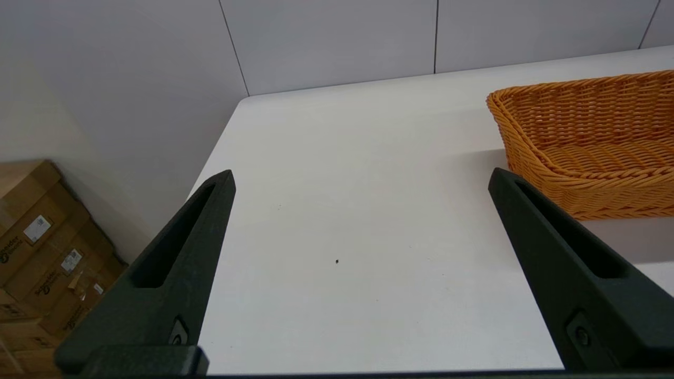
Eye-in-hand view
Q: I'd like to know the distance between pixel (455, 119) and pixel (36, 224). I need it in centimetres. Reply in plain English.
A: They're about 103.7 cm apart.
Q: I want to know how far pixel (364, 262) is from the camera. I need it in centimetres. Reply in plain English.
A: About 36.2 cm from the camera.
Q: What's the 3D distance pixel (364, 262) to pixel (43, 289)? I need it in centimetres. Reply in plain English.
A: Just about 99.0 cm.
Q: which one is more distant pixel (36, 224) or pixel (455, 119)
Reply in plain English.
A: Pixel (36, 224) is further away.
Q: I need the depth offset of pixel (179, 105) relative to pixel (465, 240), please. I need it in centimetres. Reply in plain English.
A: by 38.7 cm
